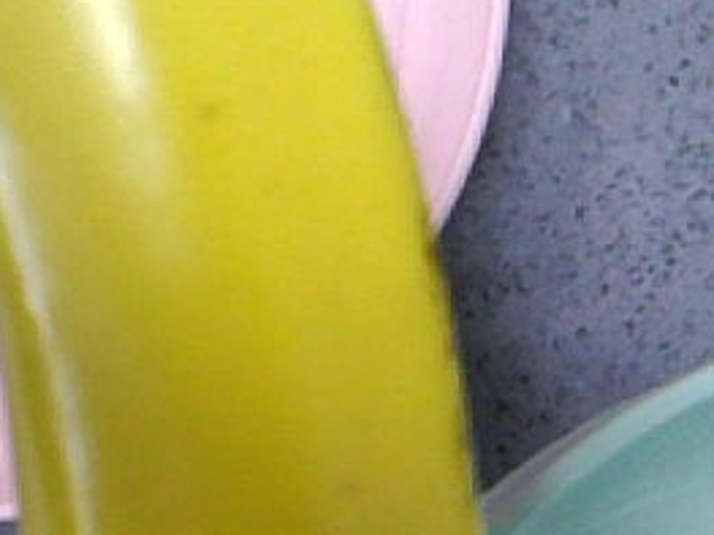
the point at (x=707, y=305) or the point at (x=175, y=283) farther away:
point at (x=707, y=305)
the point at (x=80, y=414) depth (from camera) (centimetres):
9
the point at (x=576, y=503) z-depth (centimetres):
22
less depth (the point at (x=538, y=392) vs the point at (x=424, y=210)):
point at (x=424, y=210)
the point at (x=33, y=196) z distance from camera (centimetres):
9
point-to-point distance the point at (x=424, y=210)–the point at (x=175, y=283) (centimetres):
2
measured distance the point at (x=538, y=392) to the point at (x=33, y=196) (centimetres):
20
